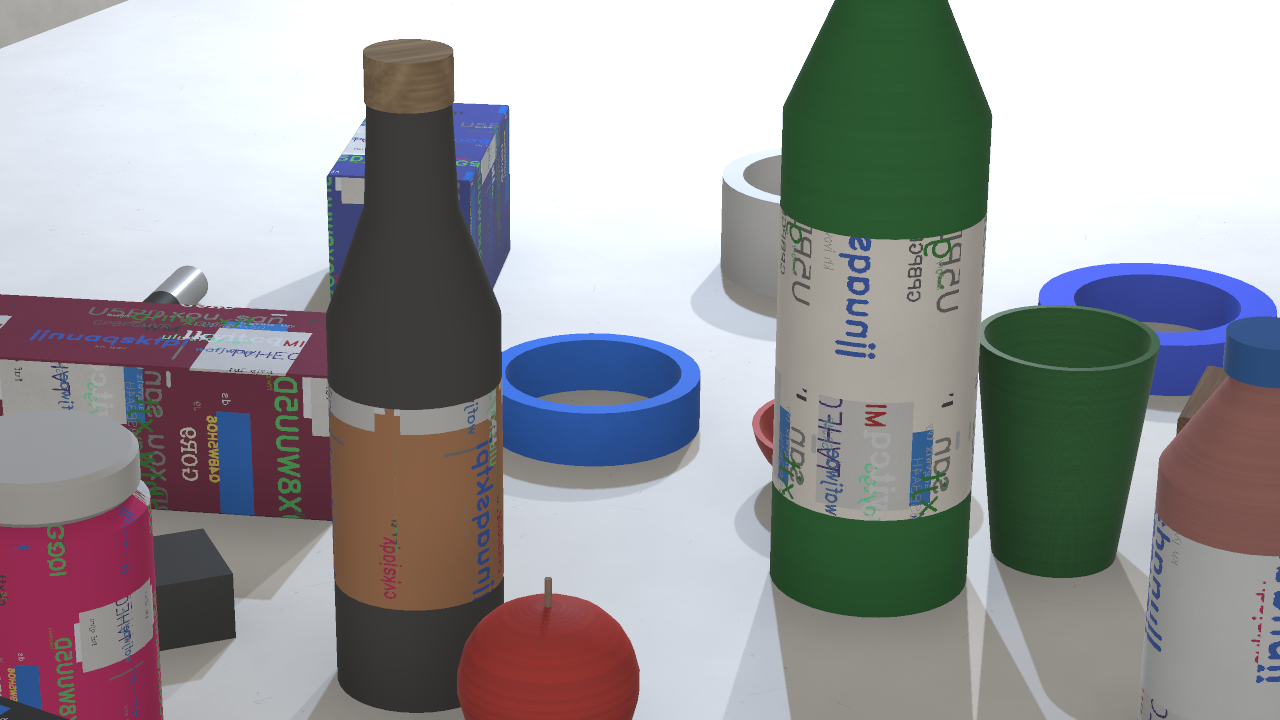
nearer of the bottle near (413, 402) and point (98, 220)	the bottle near (413, 402)
point (909, 312) depth value	105.1cm
the cup near (1061, 432) range from camera	109.9cm
